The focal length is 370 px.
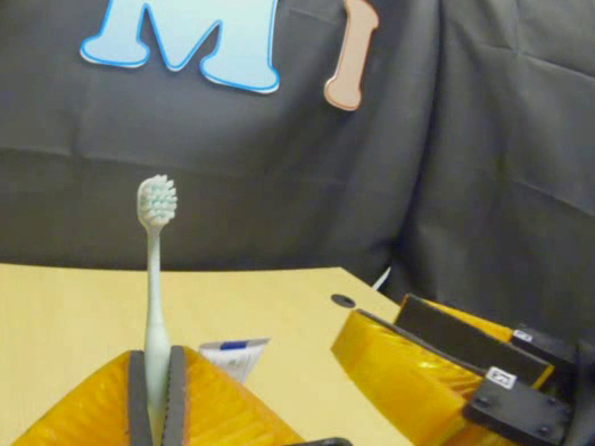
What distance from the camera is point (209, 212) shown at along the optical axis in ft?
2.608

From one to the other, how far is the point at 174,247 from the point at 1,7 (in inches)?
26.70

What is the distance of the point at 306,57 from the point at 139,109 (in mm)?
450

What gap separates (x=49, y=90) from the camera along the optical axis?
1.625 feet

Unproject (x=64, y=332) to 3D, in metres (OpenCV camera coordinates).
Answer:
(-0.293, 0.176, 0.390)

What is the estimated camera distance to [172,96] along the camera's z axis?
65.6cm

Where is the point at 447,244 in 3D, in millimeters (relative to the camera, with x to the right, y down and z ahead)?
(527, 85, 1175)

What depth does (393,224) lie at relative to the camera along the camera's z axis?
1.255 meters

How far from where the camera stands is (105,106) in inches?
22.70

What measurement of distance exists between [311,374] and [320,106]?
70.2 cm

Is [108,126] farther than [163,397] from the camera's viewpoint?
Yes

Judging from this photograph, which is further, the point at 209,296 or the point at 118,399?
the point at 209,296

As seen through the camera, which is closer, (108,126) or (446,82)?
(108,126)

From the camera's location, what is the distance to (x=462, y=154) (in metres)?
1.152

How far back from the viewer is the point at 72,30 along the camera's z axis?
1.577 ft

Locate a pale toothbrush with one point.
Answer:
[155,282]

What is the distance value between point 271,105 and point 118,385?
0.794 meters

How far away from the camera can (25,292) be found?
42.5 cm
